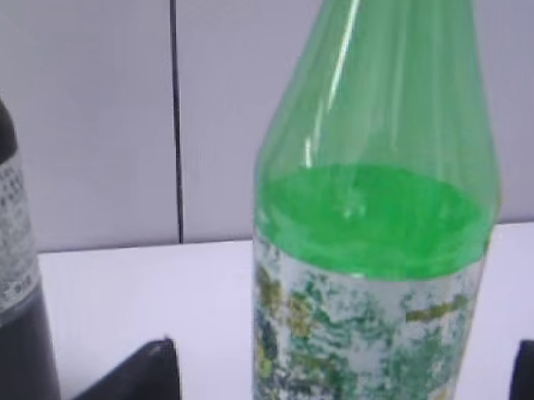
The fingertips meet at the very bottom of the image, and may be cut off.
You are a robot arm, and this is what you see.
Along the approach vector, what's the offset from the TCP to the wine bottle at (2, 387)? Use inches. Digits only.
3.0

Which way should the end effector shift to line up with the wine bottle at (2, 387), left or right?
left

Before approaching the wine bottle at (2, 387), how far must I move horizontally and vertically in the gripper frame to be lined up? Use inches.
4.7 to the left, 2.2 down

